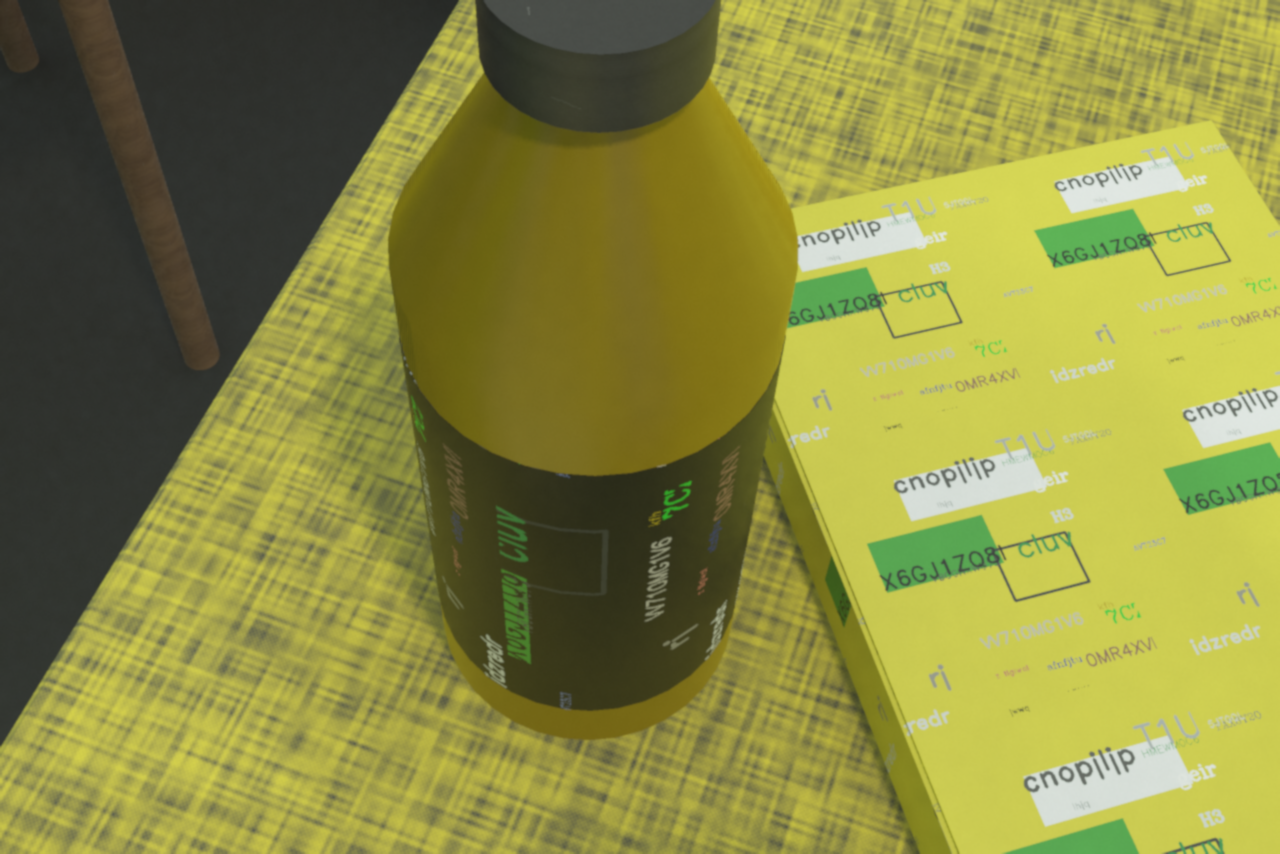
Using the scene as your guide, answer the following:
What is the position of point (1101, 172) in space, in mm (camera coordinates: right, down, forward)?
(108, -59, 381)

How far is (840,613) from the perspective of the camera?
1.078ft

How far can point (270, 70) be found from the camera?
4.848ft

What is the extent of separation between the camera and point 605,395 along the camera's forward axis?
221 millimetres

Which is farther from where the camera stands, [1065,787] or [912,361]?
[912,361]

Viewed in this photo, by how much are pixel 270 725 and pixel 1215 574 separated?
0.622 feet

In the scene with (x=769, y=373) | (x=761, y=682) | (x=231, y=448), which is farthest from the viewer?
(x=231, y=448)

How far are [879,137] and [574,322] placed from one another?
21.6 cm

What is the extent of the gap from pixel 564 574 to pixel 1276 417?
17.0cm

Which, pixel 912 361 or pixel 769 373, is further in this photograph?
pixel 912 361

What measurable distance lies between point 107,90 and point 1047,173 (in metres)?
0.801

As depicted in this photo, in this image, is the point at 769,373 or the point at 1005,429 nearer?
the point at 769,373

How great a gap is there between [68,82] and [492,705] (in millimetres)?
1287

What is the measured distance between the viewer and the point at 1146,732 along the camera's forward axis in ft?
1.004

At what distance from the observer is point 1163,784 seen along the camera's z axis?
301 millimetres

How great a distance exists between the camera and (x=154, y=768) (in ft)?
1.038

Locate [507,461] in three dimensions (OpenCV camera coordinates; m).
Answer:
(-0.019, 0.005, 0.238)

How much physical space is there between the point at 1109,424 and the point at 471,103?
0.591 feet

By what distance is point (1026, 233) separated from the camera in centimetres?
37.0

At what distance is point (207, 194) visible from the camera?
1397 mm

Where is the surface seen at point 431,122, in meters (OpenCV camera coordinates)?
(-0.052, -0.076, 0.409)

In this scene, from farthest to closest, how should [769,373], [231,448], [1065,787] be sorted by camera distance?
[231,448] > [1065,787] > [769,373]

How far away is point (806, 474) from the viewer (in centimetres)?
33.4
